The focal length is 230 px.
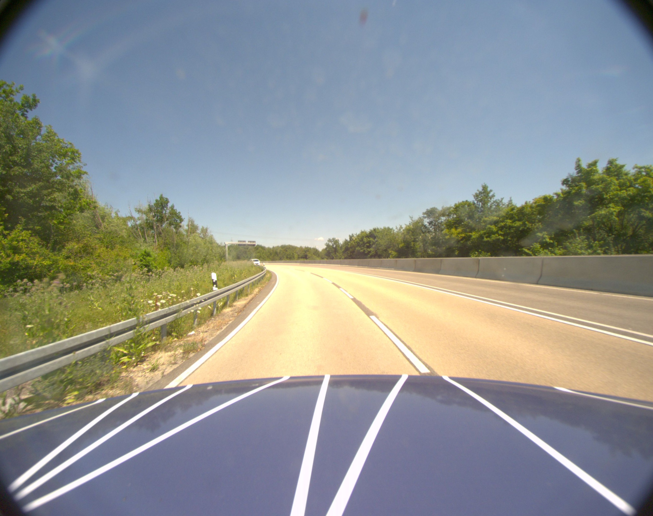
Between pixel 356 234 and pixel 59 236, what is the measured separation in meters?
47.6

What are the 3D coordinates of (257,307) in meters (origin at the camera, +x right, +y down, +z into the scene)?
(-2.68, 1.78, 8.75)

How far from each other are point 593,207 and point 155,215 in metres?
50.9

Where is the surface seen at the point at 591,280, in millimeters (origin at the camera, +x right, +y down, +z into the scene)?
(9154, 670, 7950)

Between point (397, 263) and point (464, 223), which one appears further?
point (464, 223)

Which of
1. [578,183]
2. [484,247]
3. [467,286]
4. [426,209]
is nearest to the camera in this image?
[467,286]

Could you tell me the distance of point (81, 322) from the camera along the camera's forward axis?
18.1 ft

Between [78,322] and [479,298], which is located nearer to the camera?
[78,322]

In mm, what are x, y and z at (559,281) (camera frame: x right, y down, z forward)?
(9036, 816, 8950)

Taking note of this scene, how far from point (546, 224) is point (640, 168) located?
5182 millimetres

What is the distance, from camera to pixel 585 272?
8132mm

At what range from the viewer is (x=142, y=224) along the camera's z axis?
37024 mm

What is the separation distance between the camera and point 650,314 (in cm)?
528

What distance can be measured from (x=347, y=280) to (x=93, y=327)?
1317cm

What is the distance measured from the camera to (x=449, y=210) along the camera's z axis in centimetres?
3037

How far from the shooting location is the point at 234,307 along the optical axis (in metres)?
9.03

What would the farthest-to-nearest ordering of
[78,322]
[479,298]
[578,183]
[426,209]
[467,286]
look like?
[426,209], [578,183], [467,286], [479,298], [78,322]

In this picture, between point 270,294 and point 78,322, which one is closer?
point 78,322

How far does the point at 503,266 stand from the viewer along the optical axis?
1161 cm

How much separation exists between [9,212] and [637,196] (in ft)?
109

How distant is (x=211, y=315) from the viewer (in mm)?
7426

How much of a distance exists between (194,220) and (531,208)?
200 feet

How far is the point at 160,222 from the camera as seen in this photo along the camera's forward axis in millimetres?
38164
